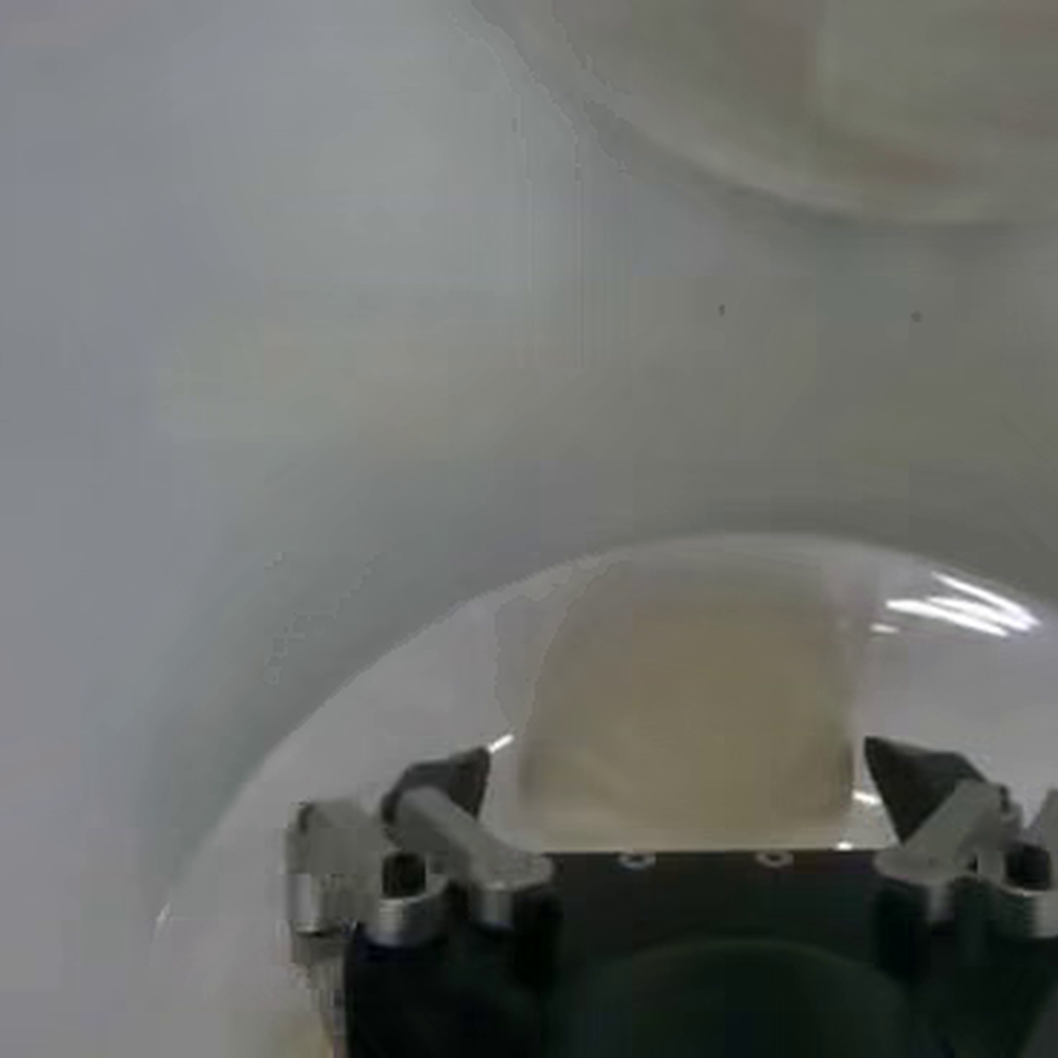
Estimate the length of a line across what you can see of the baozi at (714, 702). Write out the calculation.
Real size ≈ 7.9 cm
Edge pixels: (533, 702), (852, 702)
Apparent size = 852 - 533 = 319 px
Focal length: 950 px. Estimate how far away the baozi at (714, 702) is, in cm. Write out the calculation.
Distance from the camera = focal length × real size / apparent size = 950 × 7.9 / 319 = 23.5 cm
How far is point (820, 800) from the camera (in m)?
0.241
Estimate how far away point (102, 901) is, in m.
0.250
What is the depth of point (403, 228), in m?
0.253
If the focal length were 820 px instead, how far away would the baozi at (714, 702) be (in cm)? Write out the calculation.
Distance from the camera = focal length × real size / apparent size = 820 × 7.9 / 319 = 20.3 cm
